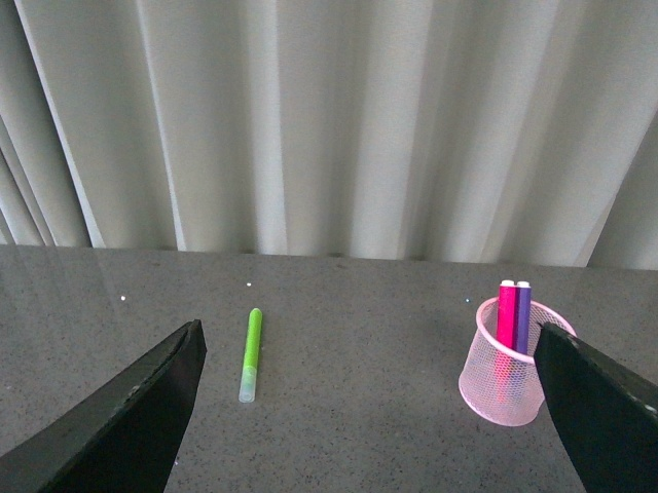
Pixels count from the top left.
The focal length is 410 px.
Estimate how far point (x=40, y=384) lies from point (x=350, y=98) in the physical scene. I need it in mm. No need to be exact. Roughly 494 mm in a straight line.
Estimate how far point (x=473, y=391) lies from point (x=465, y=49) in the physical scene. I need it in mm. No need to be exact. Roughly 418 mm in a straight line.
Estimate how far point (x=348, y=374) lies from point (x=86, y=415) in the physical scene. I need it in mm. No need to be exact. Roughly 405 mm in a straight line.
Would point (x=179, y=60) be more than 200 mm from the camera in this shot? Write 1 for yes and 0 for no. 1
Looking at this photo, what's the depth of point (x=465, y=49) (mm)? No need to be exact. The depth is 523 mm.
how far away is point (x=348, y=374) from the camera in this shot
I need it in mm. No need to be exact. Point (x=348, y=374) sits about 452 mm away.
Depth-wise, which is further back, point (x=86, y=415) or point (x=350, y=98)? That would be point (x=350, y=98).
